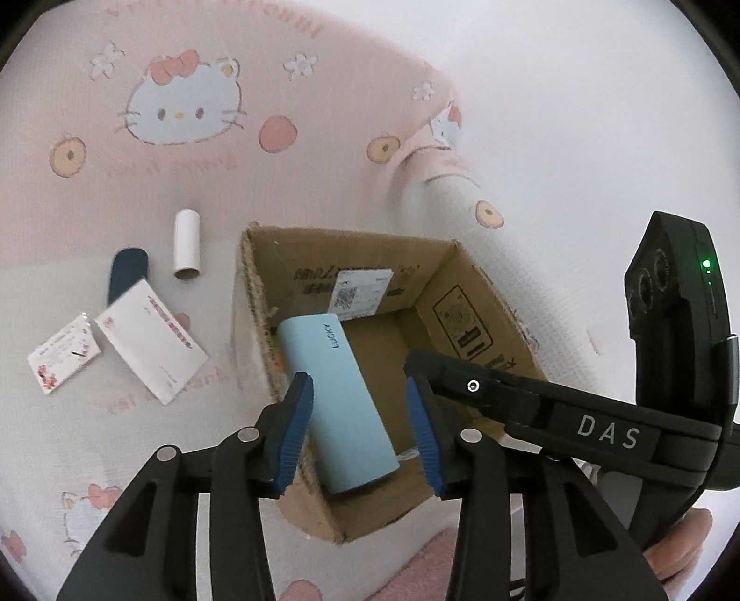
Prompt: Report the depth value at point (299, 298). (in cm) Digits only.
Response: 31

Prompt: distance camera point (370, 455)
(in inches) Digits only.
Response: 8

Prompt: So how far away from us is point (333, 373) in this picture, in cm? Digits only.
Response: 23

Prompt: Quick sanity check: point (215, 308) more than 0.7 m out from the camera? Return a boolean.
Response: false

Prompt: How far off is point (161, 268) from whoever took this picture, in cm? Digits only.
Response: 35

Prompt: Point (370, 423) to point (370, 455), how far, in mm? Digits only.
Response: 28

